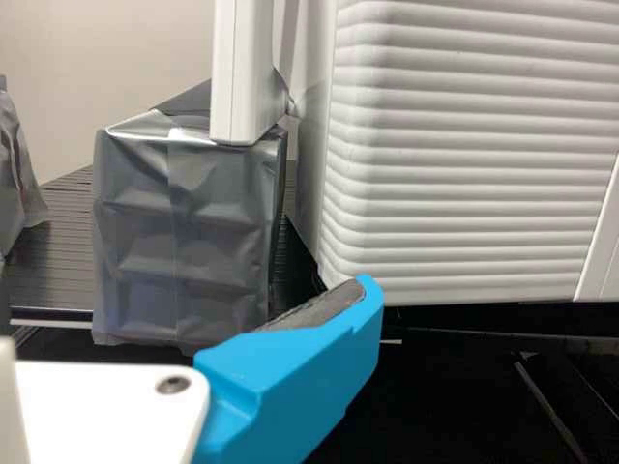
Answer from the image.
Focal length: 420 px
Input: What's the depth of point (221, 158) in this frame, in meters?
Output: Roughly 0.196 m.
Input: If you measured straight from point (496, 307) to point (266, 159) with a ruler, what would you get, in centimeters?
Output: Roughly 19.2 cm.
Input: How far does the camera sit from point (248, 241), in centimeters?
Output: Roughly 21.2 cm.
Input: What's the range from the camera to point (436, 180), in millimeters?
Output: Roughly 184 mm.
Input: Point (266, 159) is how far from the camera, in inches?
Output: Roughly 7.7 in.
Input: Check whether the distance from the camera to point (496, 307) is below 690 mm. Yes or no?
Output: Yes.
